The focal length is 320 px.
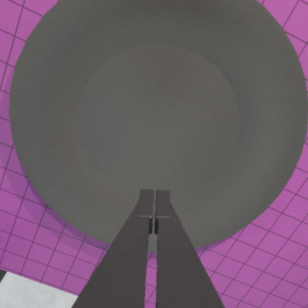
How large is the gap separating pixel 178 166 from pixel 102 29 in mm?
119

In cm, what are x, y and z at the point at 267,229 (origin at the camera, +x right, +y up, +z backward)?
(10.4, -6.9, -29.0)

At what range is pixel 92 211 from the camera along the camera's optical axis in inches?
10.78

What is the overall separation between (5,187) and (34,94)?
9.6 cm

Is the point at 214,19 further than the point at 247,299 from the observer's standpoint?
No

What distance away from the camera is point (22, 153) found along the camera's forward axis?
0.25 meters

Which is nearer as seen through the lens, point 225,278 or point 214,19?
point 214,19

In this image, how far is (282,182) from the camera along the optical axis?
25.4cm

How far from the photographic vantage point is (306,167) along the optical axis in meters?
0.27

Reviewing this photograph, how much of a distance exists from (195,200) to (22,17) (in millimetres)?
192

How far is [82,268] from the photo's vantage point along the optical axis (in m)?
0.31

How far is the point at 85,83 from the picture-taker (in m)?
0.24

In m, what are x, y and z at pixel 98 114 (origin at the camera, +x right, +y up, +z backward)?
(-0.043, 0.030, -0.249)

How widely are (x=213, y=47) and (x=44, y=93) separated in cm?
12.7

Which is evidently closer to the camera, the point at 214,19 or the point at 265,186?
the point at 214,19

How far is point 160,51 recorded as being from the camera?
0.752 ft

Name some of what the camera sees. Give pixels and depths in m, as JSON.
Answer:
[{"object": "plate", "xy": [159, 112], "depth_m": 0.247}]

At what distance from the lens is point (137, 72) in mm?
235
